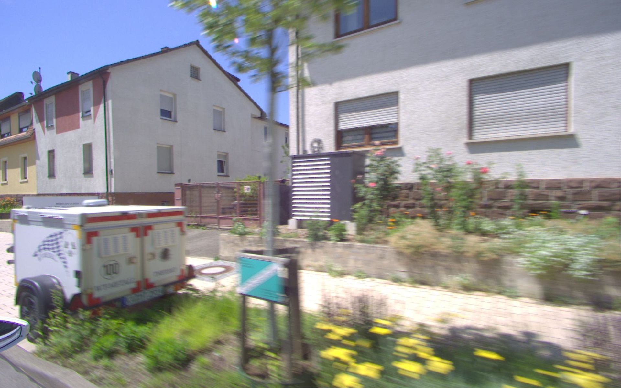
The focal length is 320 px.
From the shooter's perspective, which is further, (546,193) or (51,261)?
(546,193)

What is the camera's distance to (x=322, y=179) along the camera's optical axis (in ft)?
22.4

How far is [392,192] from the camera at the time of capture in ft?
18.8

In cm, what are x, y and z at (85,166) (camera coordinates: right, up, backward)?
(-1153, 165, -1627)

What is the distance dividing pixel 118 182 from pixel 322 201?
12387 mm

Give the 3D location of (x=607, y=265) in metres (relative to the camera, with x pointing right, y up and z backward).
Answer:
(3.49, -0.74, -3.73)

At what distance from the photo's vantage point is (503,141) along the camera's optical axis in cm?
662

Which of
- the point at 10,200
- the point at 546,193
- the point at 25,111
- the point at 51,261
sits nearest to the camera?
the point at 51,261

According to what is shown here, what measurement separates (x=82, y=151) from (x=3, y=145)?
1113 cm

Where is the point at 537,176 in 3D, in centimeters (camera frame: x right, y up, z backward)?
(454, 46, -637)

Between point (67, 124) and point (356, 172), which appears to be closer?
point (356, 172)

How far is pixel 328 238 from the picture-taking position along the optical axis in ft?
19.8

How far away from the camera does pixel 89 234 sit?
318 cm

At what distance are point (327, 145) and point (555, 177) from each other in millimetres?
5168

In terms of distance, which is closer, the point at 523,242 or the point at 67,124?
the point at 523,242

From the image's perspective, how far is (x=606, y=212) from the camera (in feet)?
19.1

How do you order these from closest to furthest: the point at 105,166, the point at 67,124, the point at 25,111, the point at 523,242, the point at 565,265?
the point at 565,265 → the point at 523,242 → the point at 105,166 → the point at 67,124 → the point at 25,111

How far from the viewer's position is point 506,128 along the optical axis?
6681mm

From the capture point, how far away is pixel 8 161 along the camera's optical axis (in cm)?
2272

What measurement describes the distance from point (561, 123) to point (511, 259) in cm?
369

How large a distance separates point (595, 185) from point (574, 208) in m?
0.51

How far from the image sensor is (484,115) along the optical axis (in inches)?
272

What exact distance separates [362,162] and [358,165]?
11.3 inches
